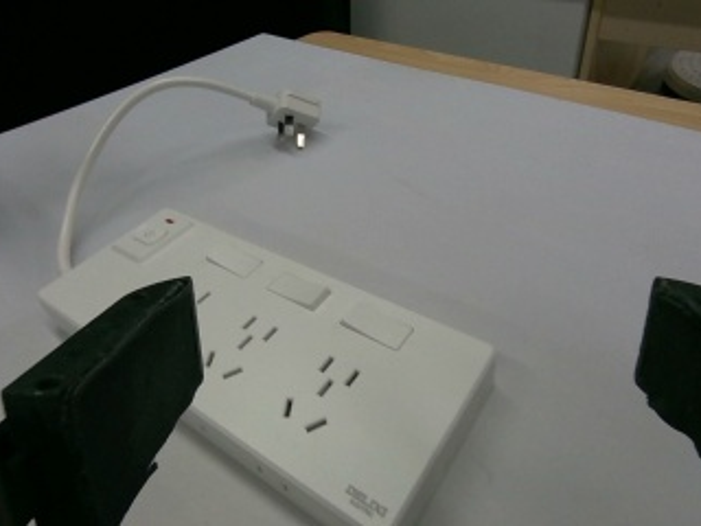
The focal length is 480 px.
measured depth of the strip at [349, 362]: 19.1 cm
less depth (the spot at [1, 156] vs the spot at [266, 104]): the spot at [266, 104]
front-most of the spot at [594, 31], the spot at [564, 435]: the spot at [564, 435]
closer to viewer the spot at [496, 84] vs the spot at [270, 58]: the spot at [496, 84]
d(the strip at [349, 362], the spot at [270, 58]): 46.3 cm
